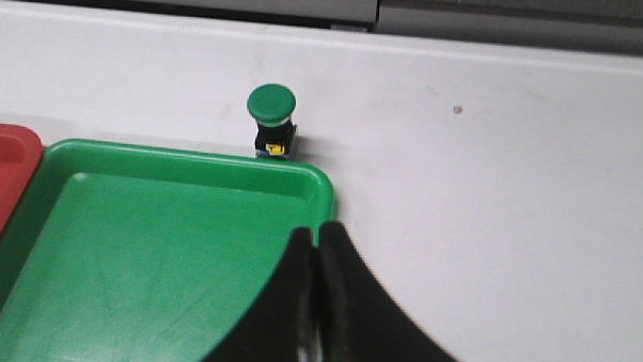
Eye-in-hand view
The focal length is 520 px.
Are the gripper fingertips closer than 20 cm to the green button?
Answer:
no
If I'm looking through this camera, how far away is the red tray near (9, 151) in cm? Reply in plain English.
Answer:
Looking through the camera, the red tray is about 45.9 cm away.
The red tray sits on which side of the fingers, left or right? Reply in plain English.
Answer:
With respect to the fingers, the red tray is located on the left.
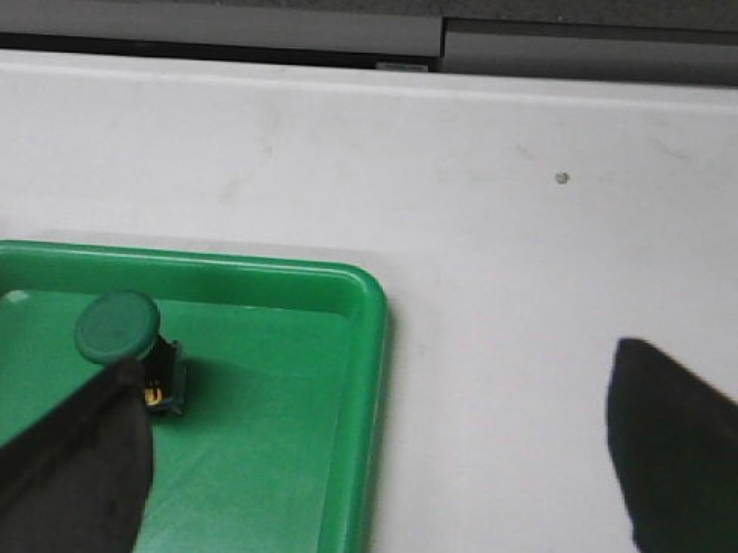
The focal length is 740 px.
Are the gripper fingertips closer than 10 cm to the green button?
Answer:
no
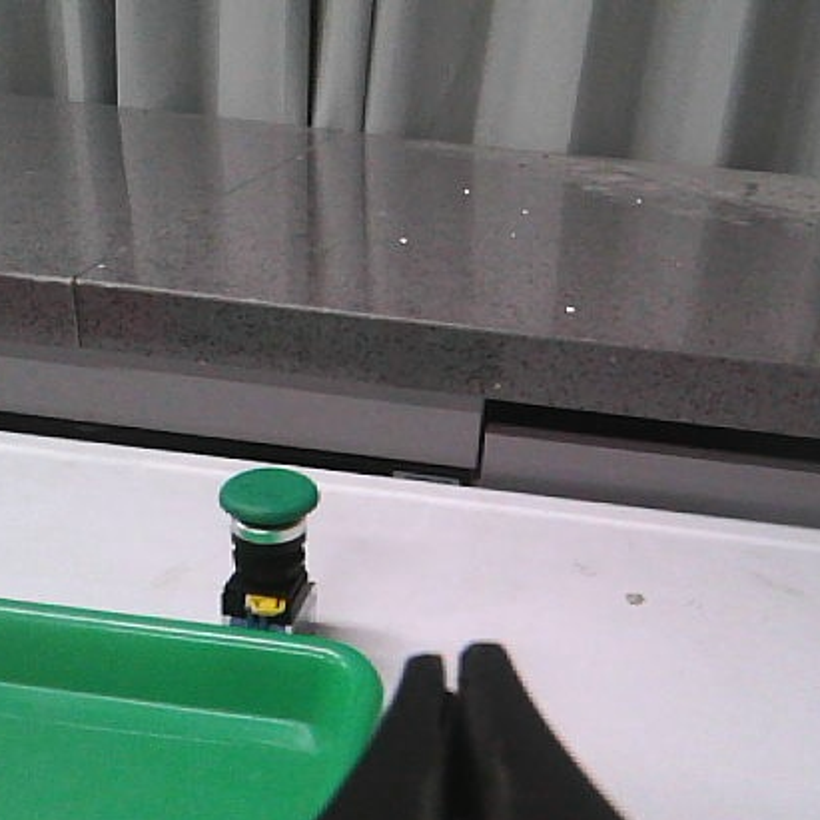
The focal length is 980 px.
Are the gripper fingertips closer than 10 cm to the green button?
Answer:
no
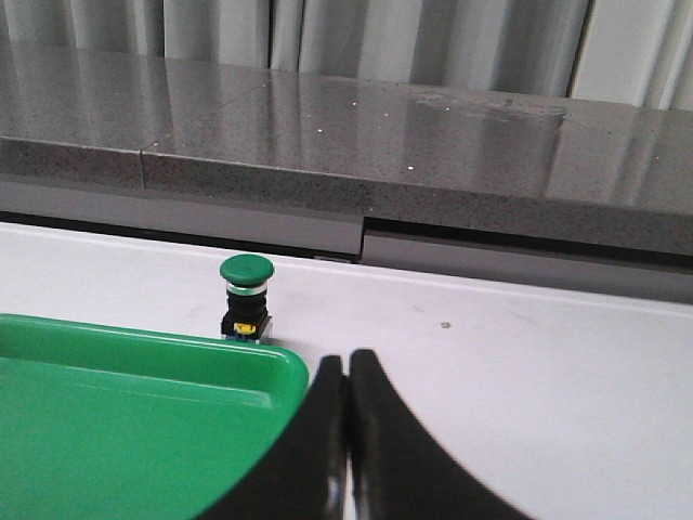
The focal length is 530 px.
Are the gripper fingertips closer than 20 cm to the green button?
Answer:
no
